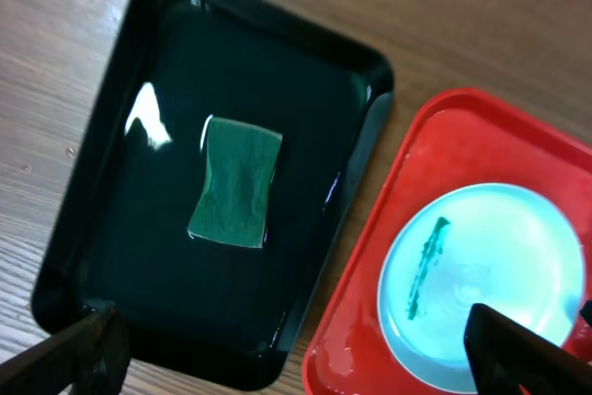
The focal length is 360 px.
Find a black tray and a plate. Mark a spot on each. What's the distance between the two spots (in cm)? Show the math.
Black tray: at (239, 64), depth ≈ 27.4 cm
Plate: at (486, 250), depth ≈ 31.3 cm
Difference across the image ≈ 25.9 cm
Depth difference = 31.3 - 27.4 = 3.9 cm
Distance = sqrt(difference across the image^2 + depth difference^2) = sqrt(25.9^2 + 3.9^2) = 26.2 cm
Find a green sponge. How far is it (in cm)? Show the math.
Pixel: (227, 221)
Opposite edges: (222, 243), (245, 123)
Apparent span = sqrt((245 - 222)^2 + (243 - 123)^2) = 122 px
Physical span ≈ 8.8 cm
Distance from the camera = focal length * physical span / apparent span = 360 * 8.8 / 122 = 26.0 cm
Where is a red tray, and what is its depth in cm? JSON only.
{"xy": [476, 143], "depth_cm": 30.2}
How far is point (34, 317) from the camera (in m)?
0.243
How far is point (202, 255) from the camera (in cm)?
28.8
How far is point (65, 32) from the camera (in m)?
0.261
